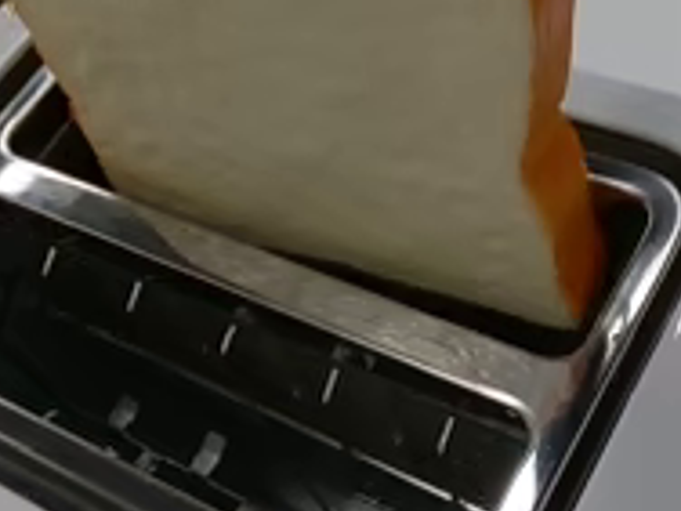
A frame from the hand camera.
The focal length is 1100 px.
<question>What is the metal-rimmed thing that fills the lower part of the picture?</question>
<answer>A toaster</answer>
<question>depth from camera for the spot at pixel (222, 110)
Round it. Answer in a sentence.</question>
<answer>The depth of the spot at pixel (222, 110) is 8 in.</answer>
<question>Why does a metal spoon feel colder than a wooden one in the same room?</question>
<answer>Metal conducts heat away from your hand faster than wood does.</answer>
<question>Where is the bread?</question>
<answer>In a toaster slot</answer>
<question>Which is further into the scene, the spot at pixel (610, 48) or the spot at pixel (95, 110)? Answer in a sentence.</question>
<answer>Looking at the spot at pixel (610, 48) and the spot at pixel (95, 110), the one further back is the spot at pixel (610, 48).</answer>
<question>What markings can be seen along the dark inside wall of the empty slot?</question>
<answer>A row of short, light-colored lines</answer>
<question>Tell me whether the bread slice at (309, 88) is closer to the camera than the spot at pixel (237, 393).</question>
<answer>yes</answer>
